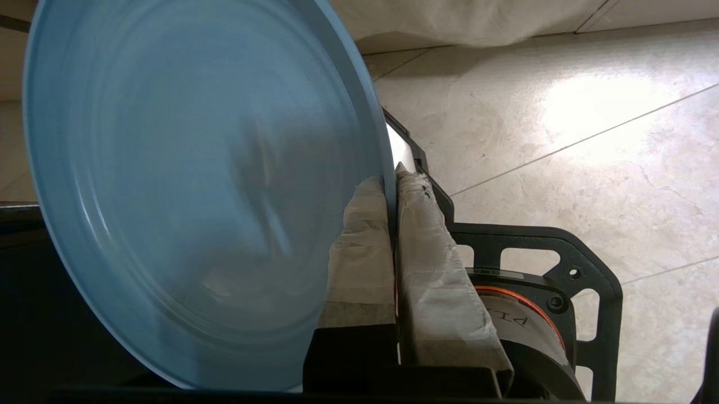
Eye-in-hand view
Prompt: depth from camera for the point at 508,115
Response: ~870 mm

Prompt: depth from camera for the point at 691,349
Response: ~839 mm

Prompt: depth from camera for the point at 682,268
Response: ~814 mm

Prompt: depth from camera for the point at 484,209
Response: ~929 mm

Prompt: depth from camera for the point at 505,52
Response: ~846 mm

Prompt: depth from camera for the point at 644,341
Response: ~869 mm

